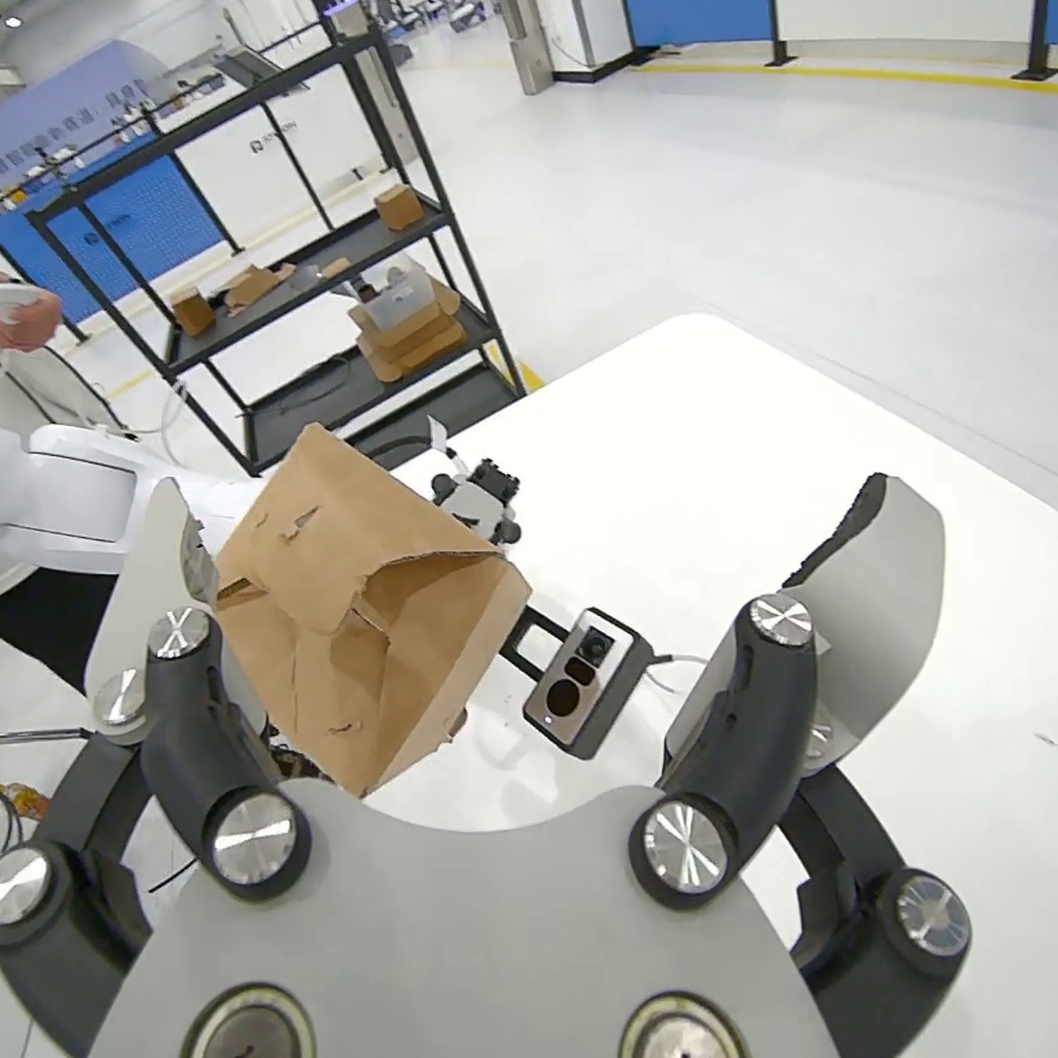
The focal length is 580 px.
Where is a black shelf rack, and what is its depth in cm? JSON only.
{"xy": [338, 391], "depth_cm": 162.6}
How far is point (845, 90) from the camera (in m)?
2.547
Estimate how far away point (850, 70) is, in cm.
268.6
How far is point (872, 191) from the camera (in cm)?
192.8
